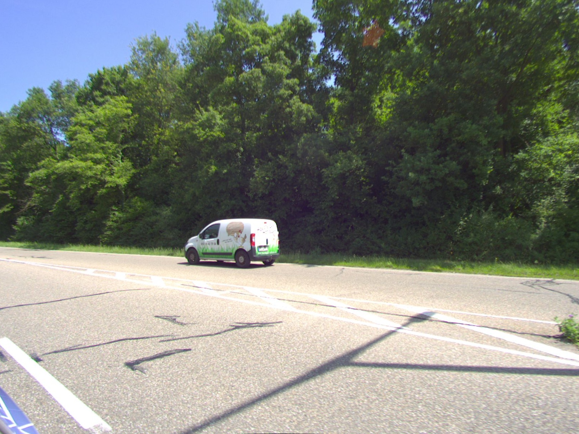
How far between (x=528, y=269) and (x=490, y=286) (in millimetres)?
3364

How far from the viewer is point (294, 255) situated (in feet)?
38.9

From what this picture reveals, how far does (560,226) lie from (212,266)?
1290 cm

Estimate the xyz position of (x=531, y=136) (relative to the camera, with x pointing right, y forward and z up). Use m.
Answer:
(11.64, 17.62, 3.76)

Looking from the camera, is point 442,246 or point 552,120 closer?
point 442,246

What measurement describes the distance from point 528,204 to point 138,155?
3407cm

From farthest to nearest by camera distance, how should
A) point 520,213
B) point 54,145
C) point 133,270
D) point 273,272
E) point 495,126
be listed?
point 54,145 → point 520,213 → point 495,126 → point 133,270 → point 273,272

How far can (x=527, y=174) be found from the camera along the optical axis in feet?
50.5

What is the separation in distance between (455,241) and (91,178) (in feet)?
82.6

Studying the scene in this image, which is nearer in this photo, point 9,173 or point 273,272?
point 273,272

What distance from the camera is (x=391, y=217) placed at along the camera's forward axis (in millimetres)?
17397

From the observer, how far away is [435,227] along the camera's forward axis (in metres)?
15.8

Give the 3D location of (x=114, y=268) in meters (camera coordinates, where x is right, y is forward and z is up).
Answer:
(-6.18, 12.64, -1.78)

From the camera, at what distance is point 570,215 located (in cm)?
1331

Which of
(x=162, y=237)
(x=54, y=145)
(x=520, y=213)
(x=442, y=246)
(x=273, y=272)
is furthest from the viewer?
(x=54, y=145)

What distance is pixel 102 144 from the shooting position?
96.1 ft

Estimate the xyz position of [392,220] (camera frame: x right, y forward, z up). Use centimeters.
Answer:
(489, 1722, -16)

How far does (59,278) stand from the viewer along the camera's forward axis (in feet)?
33.7

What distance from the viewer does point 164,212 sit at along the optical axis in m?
26.4

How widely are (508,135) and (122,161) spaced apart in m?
32.3

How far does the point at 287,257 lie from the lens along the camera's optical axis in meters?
11.5

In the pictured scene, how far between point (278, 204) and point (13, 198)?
32.1 meters

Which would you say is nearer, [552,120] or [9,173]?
[552,120]
